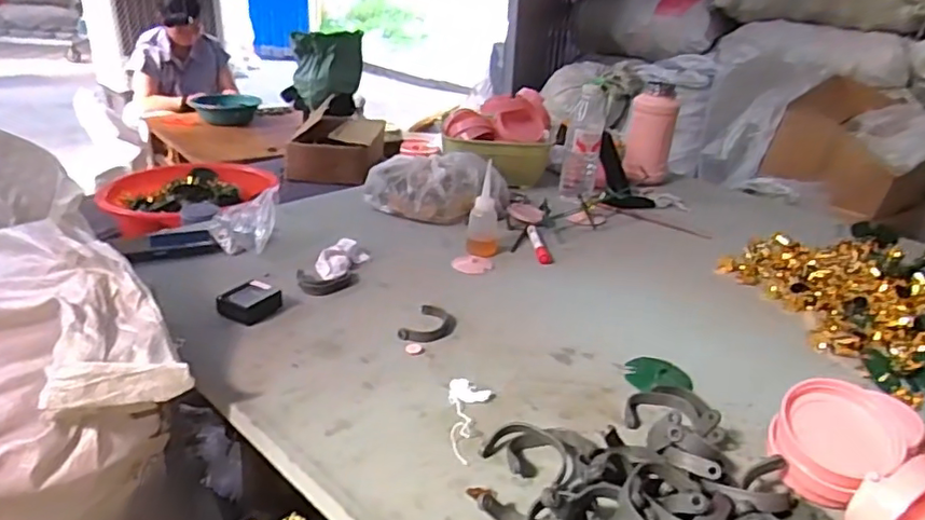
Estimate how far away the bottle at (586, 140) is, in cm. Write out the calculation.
Edge pixels: (593, 82), (574, 197)
Actual span ≈ 22.5 cm
Span in the image = √((593 − 574)² + (197 − 82)²) = 117 px
Focal length ≈ 630 px
Depth = focal length × actual span ÷ span in the image = 630 × 22.5 ÷ 117 = 121.2 cm
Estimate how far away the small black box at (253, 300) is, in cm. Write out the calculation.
Edge pixels: (222, 316), (279, 289)
Actual span ≈ 8.0 cm
Span in the image = √((279 − 222)² + (316 − 289)²) = 63 px
Depth = focal length × actual span ÷ span in the image = 630 × 8.0 ÷ 63 = 80.0 cm
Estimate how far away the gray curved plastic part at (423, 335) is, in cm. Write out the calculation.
Edge pixels: (398, 329), (454, 329)
Actual span ≈ 7.1 cm
Span in the image = 454 − 398 = 56 px
Depth = focal length × actual span ÷ span in the image = 630 × 7.1 ÷ 56 = 79.9 cm
